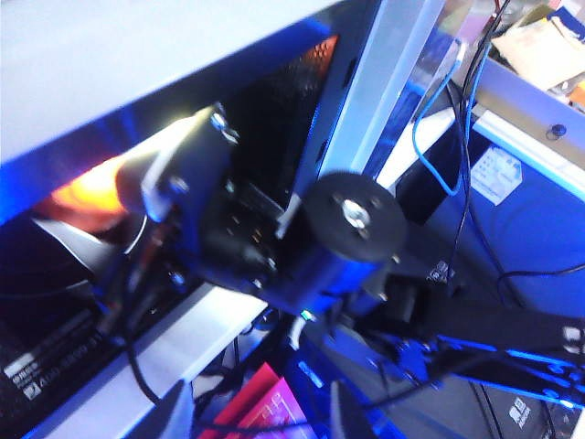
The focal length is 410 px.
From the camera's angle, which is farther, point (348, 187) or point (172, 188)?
point (348, 187)

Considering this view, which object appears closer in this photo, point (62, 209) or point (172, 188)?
point (172, 188)

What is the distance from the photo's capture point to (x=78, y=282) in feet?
0.995

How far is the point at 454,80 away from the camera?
0.636 metres

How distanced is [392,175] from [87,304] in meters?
0.386

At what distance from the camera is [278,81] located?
0.294 metres

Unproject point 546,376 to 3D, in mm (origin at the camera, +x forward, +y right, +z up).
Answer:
(235, 139, -88)

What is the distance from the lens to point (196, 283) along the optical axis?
284 mm

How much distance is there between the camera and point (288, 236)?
25.5cm

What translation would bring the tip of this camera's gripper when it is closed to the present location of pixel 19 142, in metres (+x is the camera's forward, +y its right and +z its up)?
(0.022, -0.070, 0.060)

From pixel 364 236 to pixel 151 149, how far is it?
11.7 centimetres

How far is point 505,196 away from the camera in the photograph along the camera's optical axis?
2.173 feet

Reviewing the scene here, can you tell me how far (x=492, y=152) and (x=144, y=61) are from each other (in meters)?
0.602

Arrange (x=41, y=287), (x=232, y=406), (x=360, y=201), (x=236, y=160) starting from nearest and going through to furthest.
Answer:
(x=360, y=201)
(x=41, y=287)
(x=236, y=160)
(x=232, y=406)

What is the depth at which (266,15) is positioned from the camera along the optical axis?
0.181m

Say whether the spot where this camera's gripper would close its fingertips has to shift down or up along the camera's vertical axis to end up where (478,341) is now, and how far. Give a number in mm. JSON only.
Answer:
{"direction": "down", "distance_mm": 35}

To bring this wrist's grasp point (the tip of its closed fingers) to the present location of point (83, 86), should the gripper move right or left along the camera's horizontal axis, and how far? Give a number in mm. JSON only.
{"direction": "left", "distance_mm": 60}

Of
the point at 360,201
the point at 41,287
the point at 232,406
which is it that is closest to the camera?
the point at 360,201

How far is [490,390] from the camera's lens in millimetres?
649

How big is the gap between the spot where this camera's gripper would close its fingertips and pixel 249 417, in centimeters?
46.7

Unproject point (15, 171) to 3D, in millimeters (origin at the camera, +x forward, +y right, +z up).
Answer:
(119, -81, 14)

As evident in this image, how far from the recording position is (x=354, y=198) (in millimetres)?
239

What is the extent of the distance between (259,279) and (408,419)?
17.69 inches

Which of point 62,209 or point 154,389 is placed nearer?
point 62,209

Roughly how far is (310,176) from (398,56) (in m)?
0.135

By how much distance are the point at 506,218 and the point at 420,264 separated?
16.1 centimetres

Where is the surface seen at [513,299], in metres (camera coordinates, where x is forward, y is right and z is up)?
(0.752, 0.383, -0.142)
